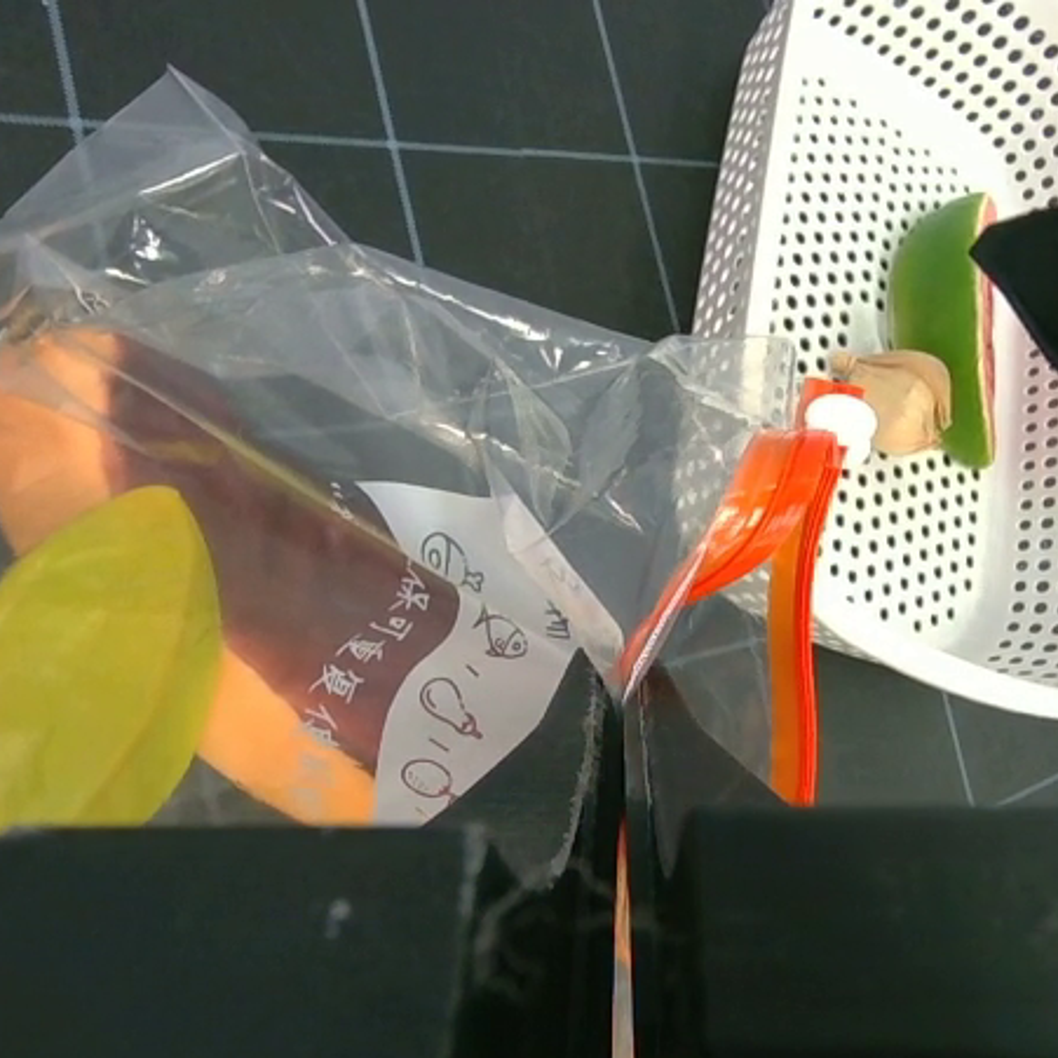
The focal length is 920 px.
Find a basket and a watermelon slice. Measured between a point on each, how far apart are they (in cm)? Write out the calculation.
Basket: at (1012, 585), depth ≈ 45.3 cm
Watermelon slice: at (939, 292), depth ≈ 43.0 cm
Gap in the image plane ≈ 14.4 cm
Depth gap = 45.3 - 43.0 = 2.3 cm
Straight-line distance = sqrt(gap in the image plane^2 + depth gap^2) = sqrt(14.4^2 + 2.3^2) = 14.6 cm
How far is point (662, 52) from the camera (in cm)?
42.0
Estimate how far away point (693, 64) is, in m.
0.428
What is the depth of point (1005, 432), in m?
0.482
